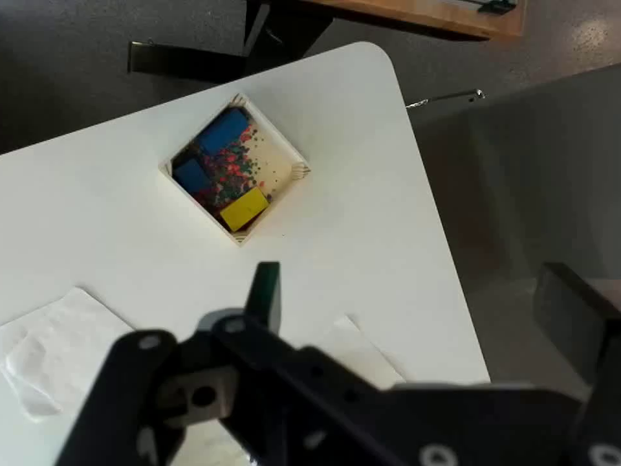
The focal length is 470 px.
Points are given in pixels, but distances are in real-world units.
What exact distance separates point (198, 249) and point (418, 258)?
0.321 metres

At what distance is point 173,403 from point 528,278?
1.094 meters

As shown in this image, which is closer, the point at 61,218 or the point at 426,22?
the point at 61,218

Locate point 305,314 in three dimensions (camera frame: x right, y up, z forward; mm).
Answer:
(-8, -114, 663)

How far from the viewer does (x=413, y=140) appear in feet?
2.268

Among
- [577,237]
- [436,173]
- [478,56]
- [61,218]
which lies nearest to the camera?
[61,218]

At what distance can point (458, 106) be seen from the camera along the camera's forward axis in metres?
1.100

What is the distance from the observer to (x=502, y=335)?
147.3 centimetres

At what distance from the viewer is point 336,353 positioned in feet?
2.239

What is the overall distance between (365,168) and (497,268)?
0.617 metres

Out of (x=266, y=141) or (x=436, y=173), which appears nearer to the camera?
(x=266, y=141)

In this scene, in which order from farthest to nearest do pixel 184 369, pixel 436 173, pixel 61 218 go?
pixel 436 173 → pixel 61 218 → pixel 184 369

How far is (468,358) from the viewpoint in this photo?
2.438ft

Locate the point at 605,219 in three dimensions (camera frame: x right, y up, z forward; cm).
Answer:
(55.4, 2.6, 88.5)

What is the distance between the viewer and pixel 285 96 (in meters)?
0.636

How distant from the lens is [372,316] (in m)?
0.695

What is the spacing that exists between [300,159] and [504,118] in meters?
0.609

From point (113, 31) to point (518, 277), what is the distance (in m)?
1.228

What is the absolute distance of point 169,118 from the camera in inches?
23.34

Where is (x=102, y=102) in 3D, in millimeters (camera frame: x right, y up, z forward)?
(-568, 357, 1306)

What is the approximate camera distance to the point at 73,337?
1.893 feet

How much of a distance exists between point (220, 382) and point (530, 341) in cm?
158.5
